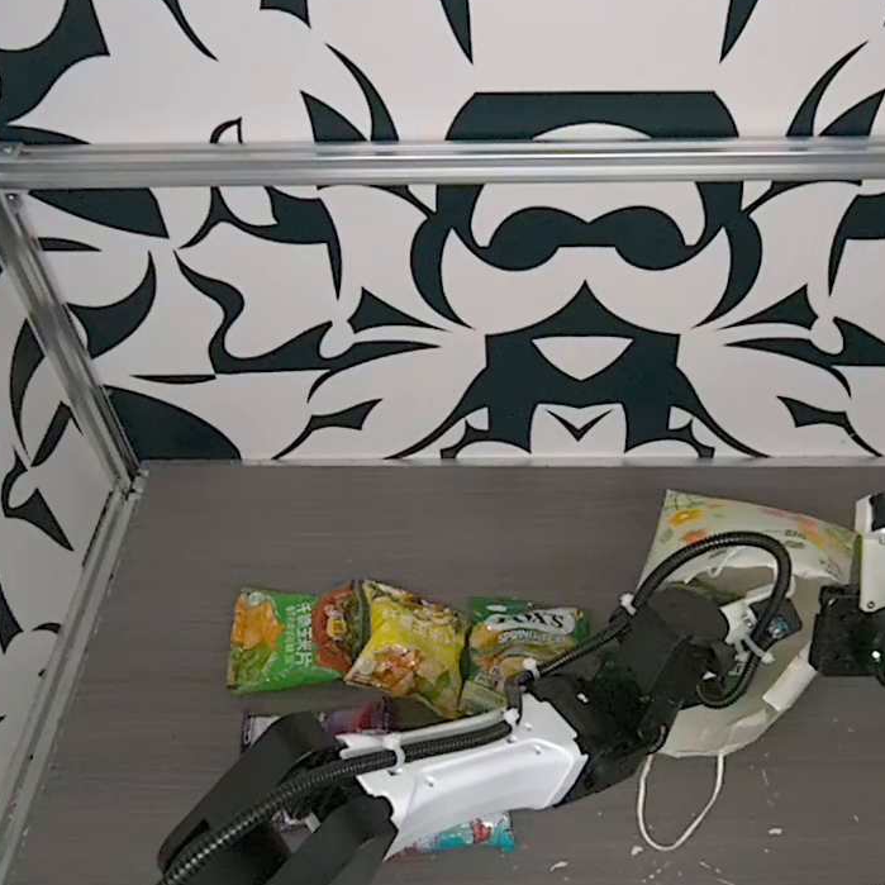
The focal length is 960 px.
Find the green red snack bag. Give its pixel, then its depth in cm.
(282, 640), 102.1 cm
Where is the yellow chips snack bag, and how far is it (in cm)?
(412, 647), 97.9 cm
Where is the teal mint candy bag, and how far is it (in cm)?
(499, 833), 90.2 cm
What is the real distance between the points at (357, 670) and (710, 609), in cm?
41.0
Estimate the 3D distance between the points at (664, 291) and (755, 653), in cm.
51.7
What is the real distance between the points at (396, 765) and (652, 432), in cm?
81.2
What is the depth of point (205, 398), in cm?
119.7
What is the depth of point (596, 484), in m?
1.253
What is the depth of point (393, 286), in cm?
109.2
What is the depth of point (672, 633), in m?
0.655
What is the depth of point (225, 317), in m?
1.114
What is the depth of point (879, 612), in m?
0.722
